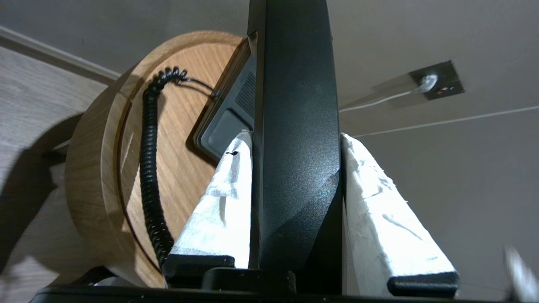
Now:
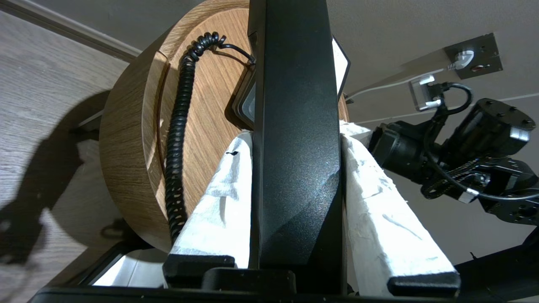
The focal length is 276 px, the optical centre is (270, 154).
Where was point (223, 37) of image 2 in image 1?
[183, 71]
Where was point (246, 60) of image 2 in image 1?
[210, 92]
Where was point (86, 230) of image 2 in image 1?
[58, 256]
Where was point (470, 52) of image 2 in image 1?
[433, 77]
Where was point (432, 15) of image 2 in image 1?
[394, 44]
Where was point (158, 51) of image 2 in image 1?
[120, 91]
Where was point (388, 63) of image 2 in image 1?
[358, 86]
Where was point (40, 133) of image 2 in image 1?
[10, 158]
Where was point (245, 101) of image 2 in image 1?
[205, 132]
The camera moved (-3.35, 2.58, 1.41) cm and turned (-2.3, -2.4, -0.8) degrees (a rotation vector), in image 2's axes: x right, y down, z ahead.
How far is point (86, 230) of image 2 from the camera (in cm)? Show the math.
Same point in image 1: (58, 256)
Lens distortion: small
Without the rotation = (58, 256) rotated by (2.3, 2.4, 0.8) degrees = (77, 238)
Shift in x = 77 − 86 = -9 px, too small to triangulate
Depth ≈ 72.4 cm
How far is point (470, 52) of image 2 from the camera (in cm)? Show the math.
Same point in image 1: (433, 77)
Lens distortion: small
Without the rotation = (433, 77) rotated by (2.3, 2.4, 0.8) degrees = (452, 65)
Shift in x = 452 − 470 = -18 px
Pixels from centre = 452 − 270 = 182 px
Depth = (focal length × move right − pixels from centre × move ahead) / shift = (276 × (-3.35) − 182 × 1.41) / (-18) = (-924.6 − 256.62) / (-18) = -1181.22 / (-18) = 65.6 cm
